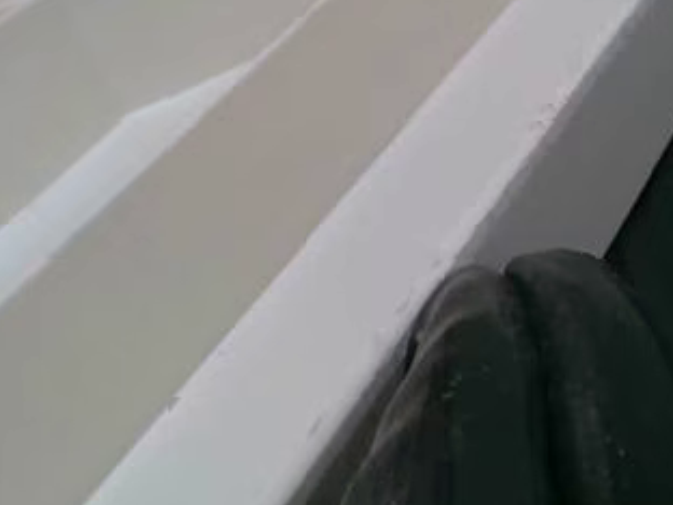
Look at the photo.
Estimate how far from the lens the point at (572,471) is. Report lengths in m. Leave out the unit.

0.059

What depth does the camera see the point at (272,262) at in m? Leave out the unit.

0.115

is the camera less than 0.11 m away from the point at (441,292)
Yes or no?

Yes.

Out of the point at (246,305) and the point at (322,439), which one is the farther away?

point at (246,305)

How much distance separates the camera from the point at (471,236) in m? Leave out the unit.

0.094

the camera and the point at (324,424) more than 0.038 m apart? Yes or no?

Yes.

